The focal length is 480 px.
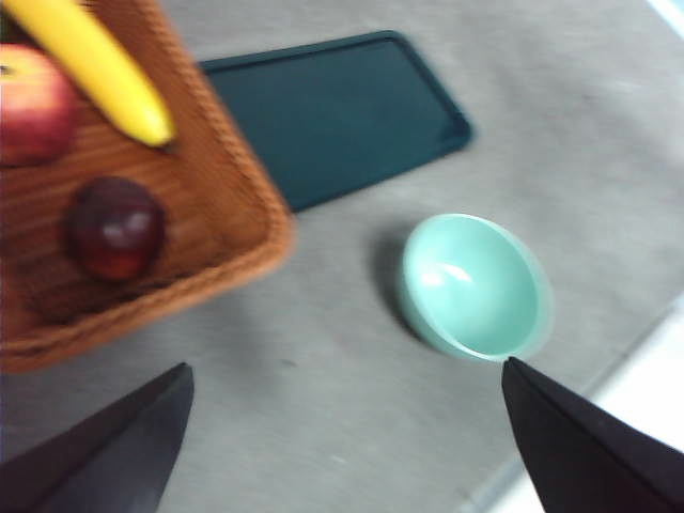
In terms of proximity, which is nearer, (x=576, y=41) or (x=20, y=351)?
(x=20, y=351)

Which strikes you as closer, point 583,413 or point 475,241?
point 583,413

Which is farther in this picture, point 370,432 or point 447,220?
point 447,220

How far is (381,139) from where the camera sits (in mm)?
477

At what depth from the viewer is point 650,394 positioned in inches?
17.99

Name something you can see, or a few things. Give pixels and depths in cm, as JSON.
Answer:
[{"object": "apple", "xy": [31, 104], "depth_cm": 29.2}, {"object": "banana", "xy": [90, 64], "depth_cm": 33.8}, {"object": "basket", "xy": [219, 230], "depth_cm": 36.4}, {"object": "plum", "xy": [117, 228], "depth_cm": 28.6}, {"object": "bowl", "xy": [479, 286], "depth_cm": 43.6}]

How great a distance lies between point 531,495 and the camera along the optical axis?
37.6 centimetres

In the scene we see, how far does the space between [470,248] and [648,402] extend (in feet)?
0.728

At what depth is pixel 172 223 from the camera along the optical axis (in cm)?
36.0

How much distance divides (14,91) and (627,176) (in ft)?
2.035

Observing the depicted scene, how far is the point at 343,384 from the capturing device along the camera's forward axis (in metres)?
0.361

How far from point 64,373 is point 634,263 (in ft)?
1.778

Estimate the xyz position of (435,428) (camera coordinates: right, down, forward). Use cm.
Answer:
(6.5, 13.1, 37.1)

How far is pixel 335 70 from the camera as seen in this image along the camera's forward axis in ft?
1.631

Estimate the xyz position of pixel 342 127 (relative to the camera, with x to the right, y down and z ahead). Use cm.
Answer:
(-0.7, -12.4, 46.6)

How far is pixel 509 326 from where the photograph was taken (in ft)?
1.318

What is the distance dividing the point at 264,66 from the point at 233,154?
16.6cm

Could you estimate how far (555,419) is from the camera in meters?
0.095
